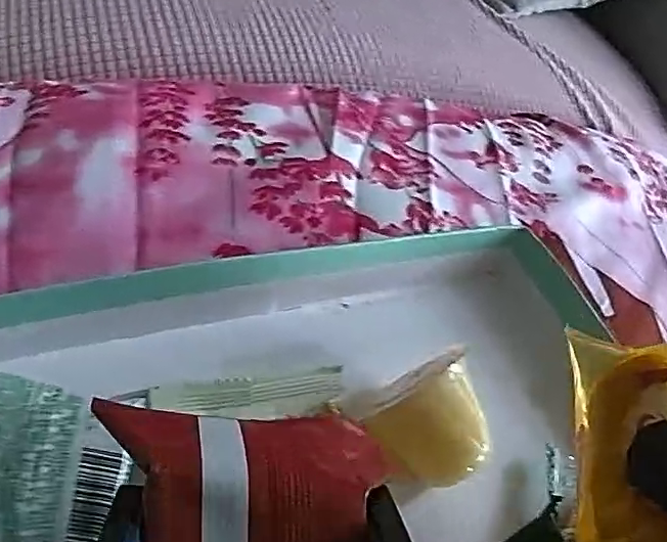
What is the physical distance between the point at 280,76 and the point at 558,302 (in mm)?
207

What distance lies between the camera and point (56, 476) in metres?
0.14

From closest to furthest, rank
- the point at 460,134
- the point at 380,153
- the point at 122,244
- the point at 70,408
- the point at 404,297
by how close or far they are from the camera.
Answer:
the point at 70,408, the point at 122,244, the point at 404,297, the point at 380,153, the point at 460,134

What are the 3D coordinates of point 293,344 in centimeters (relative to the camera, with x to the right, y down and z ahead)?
(-1.4, 2.6, 22.5)

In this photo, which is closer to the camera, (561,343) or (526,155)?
(561,343)

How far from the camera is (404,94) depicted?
1.316 feet

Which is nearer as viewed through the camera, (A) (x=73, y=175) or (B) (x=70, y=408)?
(B) (x=70, y=408)

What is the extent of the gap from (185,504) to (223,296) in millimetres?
120

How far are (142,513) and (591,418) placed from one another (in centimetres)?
12.3

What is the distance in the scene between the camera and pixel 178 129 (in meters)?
0.29

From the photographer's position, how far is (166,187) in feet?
0.84

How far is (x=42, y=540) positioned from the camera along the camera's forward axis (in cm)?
12.9

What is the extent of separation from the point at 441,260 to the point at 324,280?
0.189 feet

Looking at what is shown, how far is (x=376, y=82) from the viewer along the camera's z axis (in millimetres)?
396

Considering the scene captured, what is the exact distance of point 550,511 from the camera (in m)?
0.16

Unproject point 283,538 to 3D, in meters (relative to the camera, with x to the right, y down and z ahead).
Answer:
(-0.008, 0.045, 0.100)

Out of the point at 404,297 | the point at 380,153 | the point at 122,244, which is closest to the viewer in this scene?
the point at 122,244

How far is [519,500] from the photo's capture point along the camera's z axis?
8.38 inches

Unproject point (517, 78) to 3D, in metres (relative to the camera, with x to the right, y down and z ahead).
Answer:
(0.150, -0.157, 0.477)

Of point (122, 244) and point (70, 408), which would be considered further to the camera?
point (122, 244)

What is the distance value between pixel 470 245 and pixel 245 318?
0.347 ft

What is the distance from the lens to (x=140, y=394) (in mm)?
176

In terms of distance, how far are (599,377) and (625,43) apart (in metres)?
0.60
